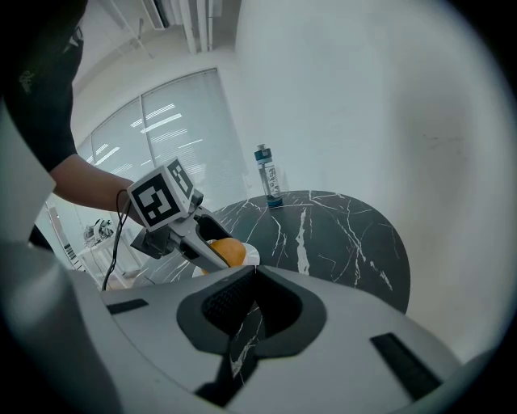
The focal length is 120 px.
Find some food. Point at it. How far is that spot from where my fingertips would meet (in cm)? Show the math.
Where the fingertips would meet: pixel (251, 262), depth ≈ 10.7 cm
Food: pixel (232, 251), depth ≈ 20.7 cm
Forward = object depth − fingertip depth = 20.7 − 10.7 = 10.0 cm
Right of the fingertips ≈ -4.0 cm
Down from the fingertips ≈ 2.9 cm
Total distance = √(forward² + right² + down²) = √(10.0² + (-4.0)² + 2.9²) = 11.2 cm
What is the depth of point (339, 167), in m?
0.48
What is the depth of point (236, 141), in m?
1.34
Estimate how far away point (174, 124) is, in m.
1.14
